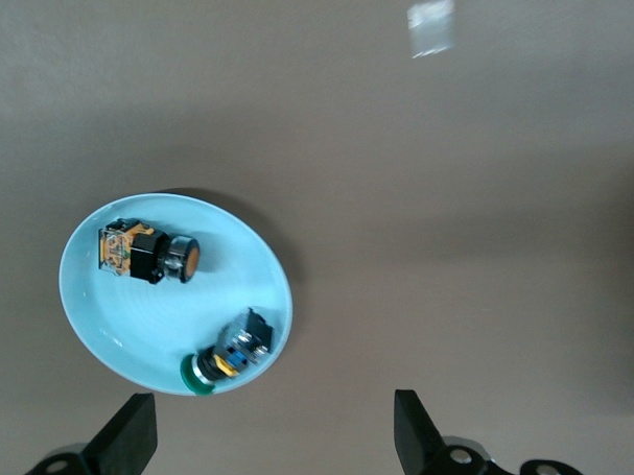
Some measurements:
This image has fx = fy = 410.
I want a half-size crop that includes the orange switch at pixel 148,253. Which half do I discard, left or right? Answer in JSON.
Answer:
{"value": "right"}
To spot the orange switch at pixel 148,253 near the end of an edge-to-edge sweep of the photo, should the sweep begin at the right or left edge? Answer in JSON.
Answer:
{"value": "right"}
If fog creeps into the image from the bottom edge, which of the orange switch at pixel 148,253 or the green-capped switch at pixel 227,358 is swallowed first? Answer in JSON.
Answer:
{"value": "the green-capped switch"}
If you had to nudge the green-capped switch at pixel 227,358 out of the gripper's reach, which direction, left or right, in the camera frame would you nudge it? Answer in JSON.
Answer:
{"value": "left"}
